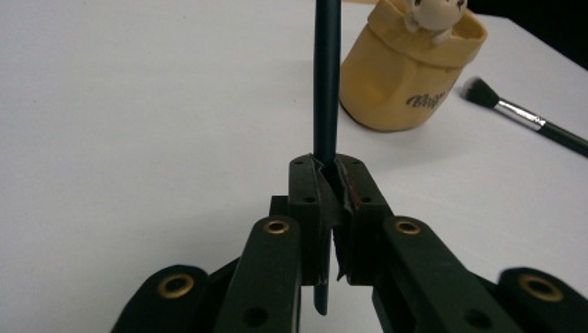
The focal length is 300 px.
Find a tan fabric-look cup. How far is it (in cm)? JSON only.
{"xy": [408, 77], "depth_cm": 19.2}
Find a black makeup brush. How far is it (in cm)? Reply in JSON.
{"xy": [533, 121], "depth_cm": 28.4}
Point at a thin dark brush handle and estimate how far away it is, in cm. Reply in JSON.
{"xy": [326, 77], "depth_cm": 8.0}
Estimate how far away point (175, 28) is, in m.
0.252
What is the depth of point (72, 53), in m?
0.200
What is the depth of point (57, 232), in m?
0.125
